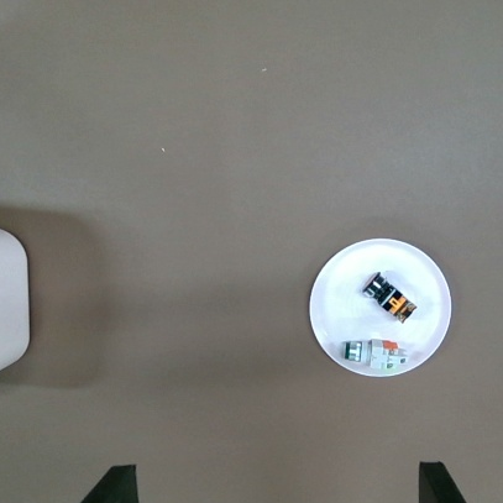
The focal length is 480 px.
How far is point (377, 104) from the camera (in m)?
0.601
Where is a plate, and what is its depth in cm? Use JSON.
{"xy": [344, 315], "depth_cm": 64.7}
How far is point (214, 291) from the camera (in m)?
0.660
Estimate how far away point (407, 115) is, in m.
0.601
